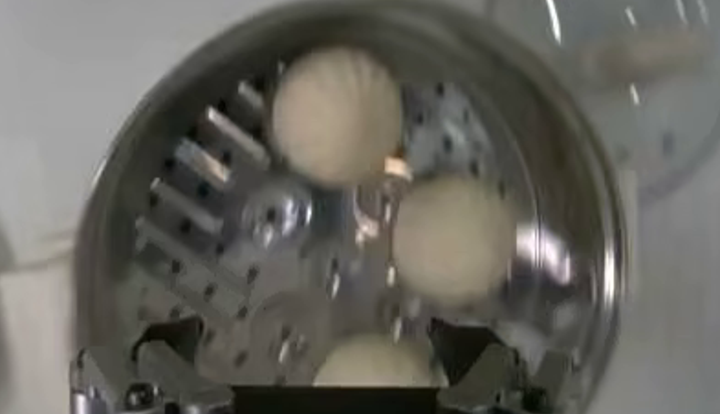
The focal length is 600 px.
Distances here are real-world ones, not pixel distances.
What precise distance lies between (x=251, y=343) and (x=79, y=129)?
0.221 m

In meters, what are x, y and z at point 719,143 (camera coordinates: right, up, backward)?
(0.354, 0.064, -0.638)

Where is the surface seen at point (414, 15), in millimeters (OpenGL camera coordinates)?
(27, 96, -302)

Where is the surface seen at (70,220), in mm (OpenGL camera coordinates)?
(-228, -11, -448)

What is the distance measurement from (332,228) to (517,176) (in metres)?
0.126

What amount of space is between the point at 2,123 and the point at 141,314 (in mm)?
206

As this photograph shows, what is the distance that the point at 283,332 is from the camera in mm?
370

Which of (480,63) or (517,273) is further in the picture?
(517,273)

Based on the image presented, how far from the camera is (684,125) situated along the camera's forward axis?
0.615m

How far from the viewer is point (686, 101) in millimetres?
614

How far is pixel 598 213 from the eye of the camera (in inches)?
13.98

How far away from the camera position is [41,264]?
10.59 inches

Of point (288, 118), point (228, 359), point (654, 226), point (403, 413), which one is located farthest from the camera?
point (654, 226)

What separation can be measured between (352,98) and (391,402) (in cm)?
18.9

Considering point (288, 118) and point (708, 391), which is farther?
point (708, 391)

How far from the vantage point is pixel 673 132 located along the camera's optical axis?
61.0cm

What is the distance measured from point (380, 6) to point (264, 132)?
103 millimetres

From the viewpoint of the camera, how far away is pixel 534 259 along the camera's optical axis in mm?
406

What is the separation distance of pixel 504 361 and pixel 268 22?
0.588 feet

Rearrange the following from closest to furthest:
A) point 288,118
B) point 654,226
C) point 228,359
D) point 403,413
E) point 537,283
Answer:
point 403,413 < point 288,118 < point 228,359 < point 537,283 < point 654,226

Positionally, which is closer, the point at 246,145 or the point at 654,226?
the point at 246,145

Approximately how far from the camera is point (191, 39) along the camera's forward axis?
460 millimetres

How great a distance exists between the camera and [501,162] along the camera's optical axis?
397 mm
